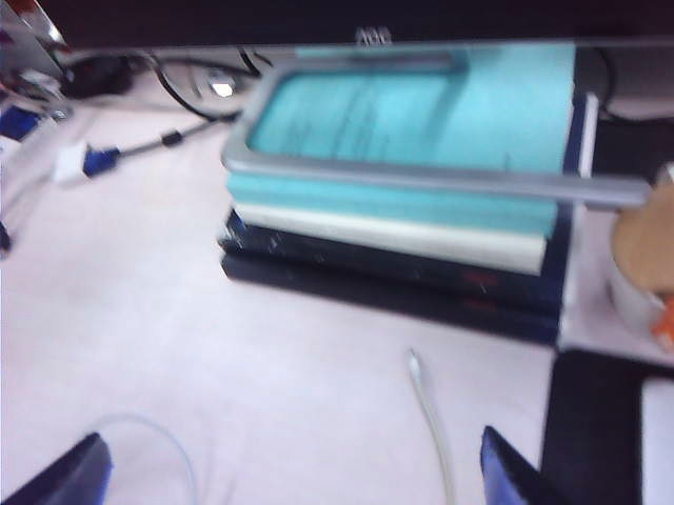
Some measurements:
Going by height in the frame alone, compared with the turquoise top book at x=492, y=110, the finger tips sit lower.
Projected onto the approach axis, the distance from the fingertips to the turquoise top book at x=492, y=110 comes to 311 millimetres.
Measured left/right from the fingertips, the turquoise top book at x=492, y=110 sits 117 millimetres right.
